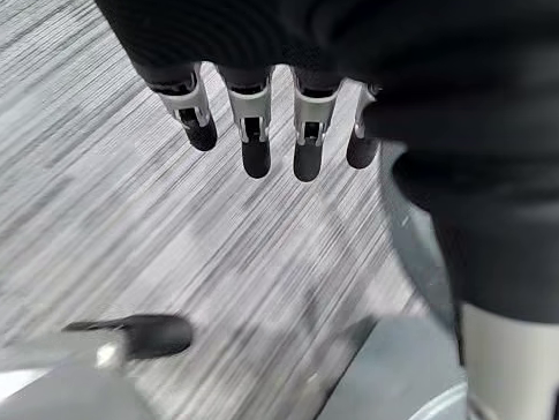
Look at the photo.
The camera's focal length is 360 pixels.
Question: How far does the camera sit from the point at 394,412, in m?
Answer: 0.434m

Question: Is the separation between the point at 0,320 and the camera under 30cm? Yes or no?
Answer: no

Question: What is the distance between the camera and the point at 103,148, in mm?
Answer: 573mm

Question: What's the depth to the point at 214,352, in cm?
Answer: 56.6cm

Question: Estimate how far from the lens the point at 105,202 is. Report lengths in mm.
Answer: 558mm

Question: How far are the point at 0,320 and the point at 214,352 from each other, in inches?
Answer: 11.6in

